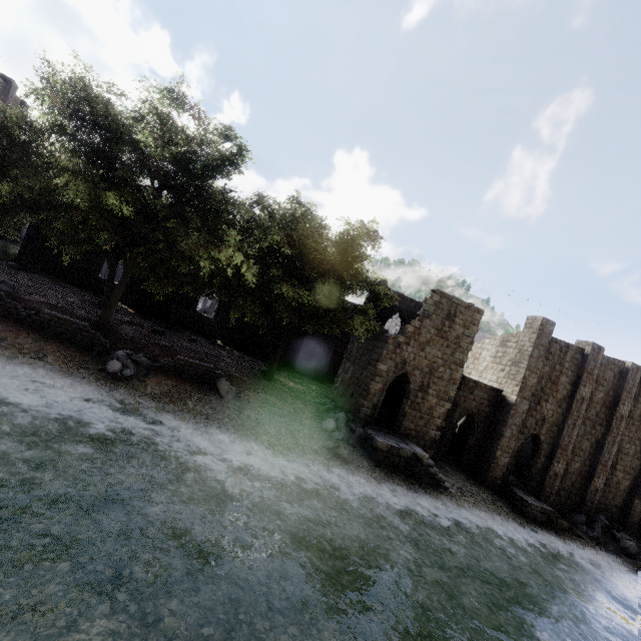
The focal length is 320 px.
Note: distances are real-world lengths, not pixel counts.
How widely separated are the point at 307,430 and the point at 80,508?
10.8 metres

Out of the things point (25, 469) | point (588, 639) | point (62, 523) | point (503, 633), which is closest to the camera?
point (62, 523)

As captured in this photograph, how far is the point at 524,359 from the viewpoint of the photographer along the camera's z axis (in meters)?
23.1

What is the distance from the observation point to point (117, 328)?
1750 centimetres

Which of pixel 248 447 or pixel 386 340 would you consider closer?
pixel 248 447

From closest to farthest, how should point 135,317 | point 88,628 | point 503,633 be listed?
point 88,628 → point 503,633 → point 135,317

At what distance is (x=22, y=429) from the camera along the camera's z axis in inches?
364

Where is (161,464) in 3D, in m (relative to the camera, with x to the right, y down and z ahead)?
(-5.12, 4.64, 10.34)

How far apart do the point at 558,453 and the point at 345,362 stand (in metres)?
17.0

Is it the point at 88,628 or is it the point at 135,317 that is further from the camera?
the point at 135,317

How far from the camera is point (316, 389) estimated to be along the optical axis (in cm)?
2611

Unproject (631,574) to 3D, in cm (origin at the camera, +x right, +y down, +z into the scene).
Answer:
(2004, 1636, 2066)

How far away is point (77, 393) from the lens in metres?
11.6

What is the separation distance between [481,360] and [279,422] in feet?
63.2

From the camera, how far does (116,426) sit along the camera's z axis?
36.0ft

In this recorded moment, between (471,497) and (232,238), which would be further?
(471,497)

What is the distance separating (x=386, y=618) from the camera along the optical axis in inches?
342

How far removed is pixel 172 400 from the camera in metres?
13.8

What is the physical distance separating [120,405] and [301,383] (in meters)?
15.7

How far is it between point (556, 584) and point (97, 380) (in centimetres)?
2248

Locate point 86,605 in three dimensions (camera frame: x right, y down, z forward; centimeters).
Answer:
(-439, 534, 601)

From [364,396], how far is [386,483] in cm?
526

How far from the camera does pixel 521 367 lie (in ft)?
75.8
